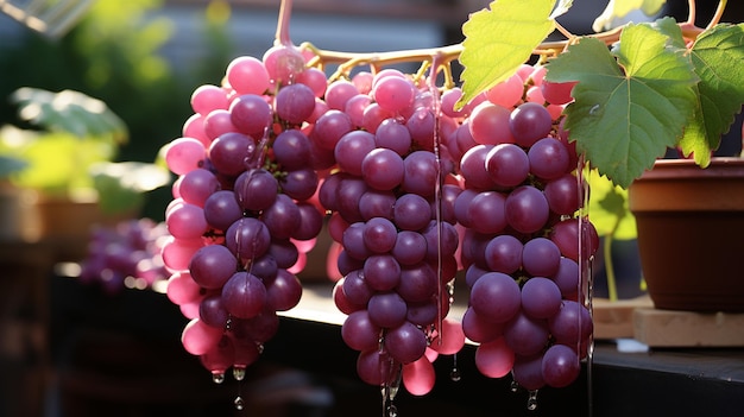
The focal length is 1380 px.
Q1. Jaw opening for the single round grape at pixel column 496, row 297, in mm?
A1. Edge to edge, the single round grape at pixel column 496, row 297 spans 23 millimeters.

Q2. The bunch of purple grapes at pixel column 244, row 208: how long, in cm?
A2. At full length, the bunch of purple grapes at pixel column 244, row 208 measures close to 17 centimeters.

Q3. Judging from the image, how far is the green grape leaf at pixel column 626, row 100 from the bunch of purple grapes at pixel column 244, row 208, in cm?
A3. Straight-line distance, the green grape leaf at pixel column 626, row 100 to the bunch of purple grapes at pixel column 244, row 208: 20 centimeters.

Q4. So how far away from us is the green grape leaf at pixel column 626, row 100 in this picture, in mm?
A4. The range from the camera to the green grape leaf at pixel column 626, row 100 is 614 millimeters.

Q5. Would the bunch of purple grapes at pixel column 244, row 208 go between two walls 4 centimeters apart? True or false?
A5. false

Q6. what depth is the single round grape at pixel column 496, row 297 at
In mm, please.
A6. In this image, the depth of the single round grape at pixel column 496, row 297 is roughly 619 millimeters.

